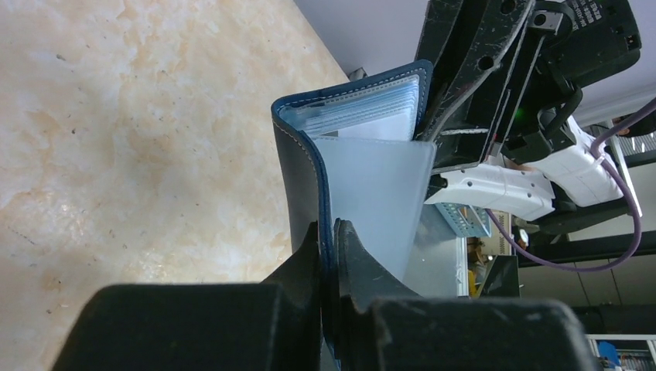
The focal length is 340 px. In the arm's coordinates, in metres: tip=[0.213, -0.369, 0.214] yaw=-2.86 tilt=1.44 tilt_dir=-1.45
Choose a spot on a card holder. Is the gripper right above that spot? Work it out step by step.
Card holder: at (356, 173)
Where the gripper would land: (139, 285)
Gap right in the image ≈ 0.000 m
Gap up in the image ≈ 0.024 m
Image right, in the arm's axes = (cos(yaw), sin(yaw)) = (cos(-2.86), sin(-2.86)) = (-0.961, -0.278)
Image up, in the arm's axes = (-sin(yaw), cos(yaw)) = (0.278, -0.961)
Move = gap right * image right + gap up * image up = 0.000 * (-0.961, -0.278) + 0.024 * (0.278, -0.961) = (0.007, -0.023) m
Goal = tip + move = (0.213, -0.369) + (0.007, -0.023) = (0.220, -0.392) m
Length of the move = sqrt(0.007^2 + (-0.023)^2) = 0.024 m
Lined up (within 0.02 m)? 0.024 >= 0.02, so no
